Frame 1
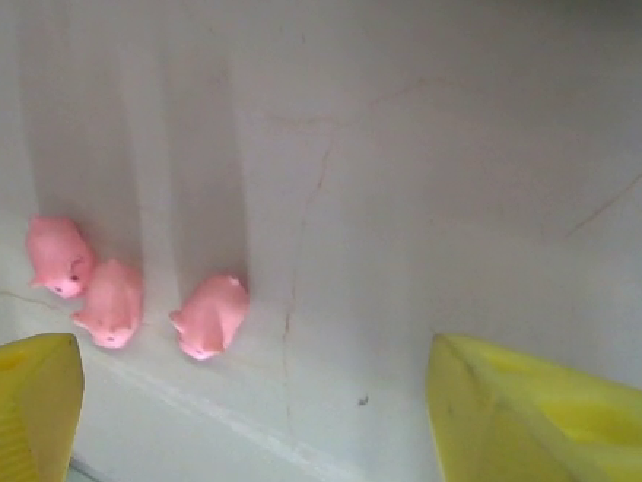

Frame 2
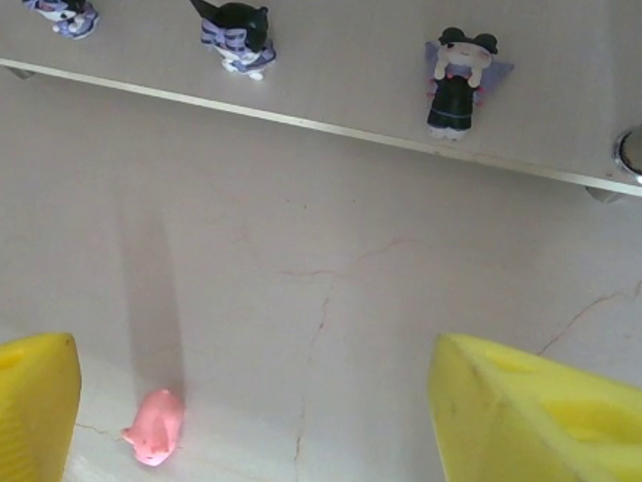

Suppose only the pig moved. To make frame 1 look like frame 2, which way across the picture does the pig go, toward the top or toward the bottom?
toward the bottom
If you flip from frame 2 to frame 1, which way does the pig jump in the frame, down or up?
up
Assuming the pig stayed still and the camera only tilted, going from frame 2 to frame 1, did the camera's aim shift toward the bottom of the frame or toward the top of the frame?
toward the bottom of the frame
